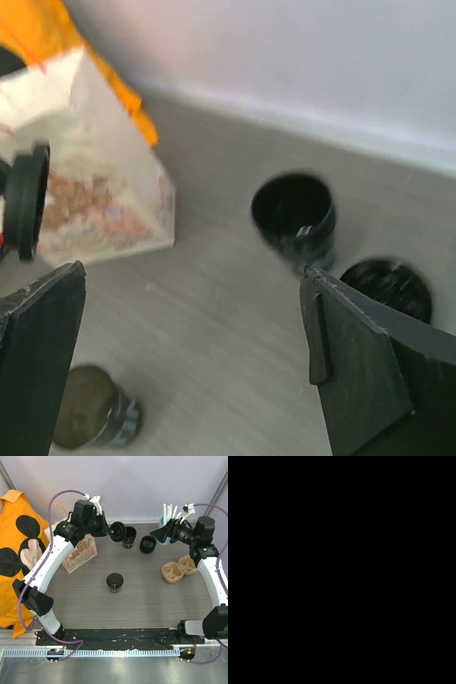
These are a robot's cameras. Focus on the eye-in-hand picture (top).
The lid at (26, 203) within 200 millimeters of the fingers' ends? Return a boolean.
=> True
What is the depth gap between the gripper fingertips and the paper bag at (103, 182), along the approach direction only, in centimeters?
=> 30.3 centimeters
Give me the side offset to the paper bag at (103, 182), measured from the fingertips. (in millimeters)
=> Left by 117 millimeters
